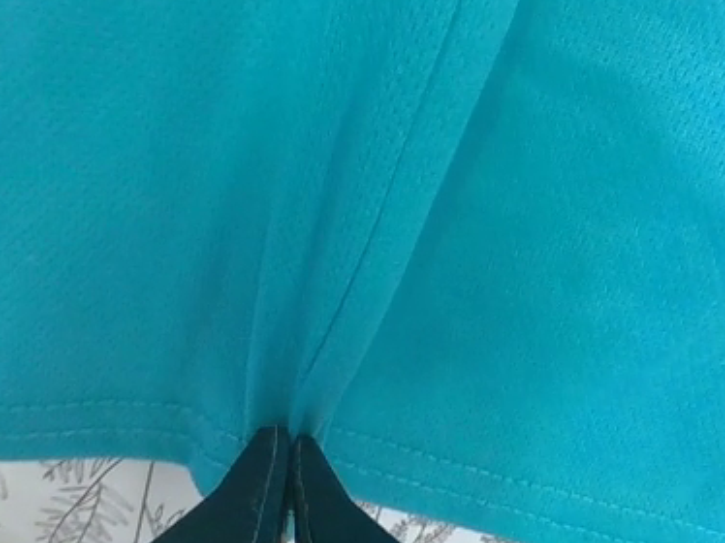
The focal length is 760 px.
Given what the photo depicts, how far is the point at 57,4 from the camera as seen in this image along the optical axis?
118 millimetres

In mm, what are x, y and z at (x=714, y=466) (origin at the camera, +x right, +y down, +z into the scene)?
(74, 41, 163)

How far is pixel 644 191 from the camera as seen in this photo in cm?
13.5

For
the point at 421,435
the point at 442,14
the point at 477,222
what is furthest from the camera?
the point at 421,435

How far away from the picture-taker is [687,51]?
0.406ft

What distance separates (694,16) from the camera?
12.2cm

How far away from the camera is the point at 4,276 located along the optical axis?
0.138 meters

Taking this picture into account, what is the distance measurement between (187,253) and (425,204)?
0.045 meters

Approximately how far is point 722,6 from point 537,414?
8.0cm

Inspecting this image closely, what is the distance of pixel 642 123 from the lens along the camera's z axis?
0.129 metres

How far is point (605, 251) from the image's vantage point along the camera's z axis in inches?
5.54

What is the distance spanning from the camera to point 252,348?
14.3cm

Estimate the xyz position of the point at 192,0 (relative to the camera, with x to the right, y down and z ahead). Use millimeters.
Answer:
(-27, -42, 121)

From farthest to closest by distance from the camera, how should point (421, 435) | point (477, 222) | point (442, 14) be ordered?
point (421, 435), point (477, 222), point (442, 14)

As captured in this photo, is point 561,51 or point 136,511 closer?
point 561,51

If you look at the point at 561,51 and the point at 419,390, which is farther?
the point at 419,390

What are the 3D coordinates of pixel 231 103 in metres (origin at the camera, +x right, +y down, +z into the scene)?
(-0.022, -0.028, 0.130)

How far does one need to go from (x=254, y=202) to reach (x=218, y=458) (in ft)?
0.190

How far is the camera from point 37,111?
0.126 m

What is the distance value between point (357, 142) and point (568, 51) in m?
0.035

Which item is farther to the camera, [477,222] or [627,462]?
[627,462]

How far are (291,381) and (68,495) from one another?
0.241 ft

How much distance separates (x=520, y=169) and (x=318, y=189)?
3.4 centimetres
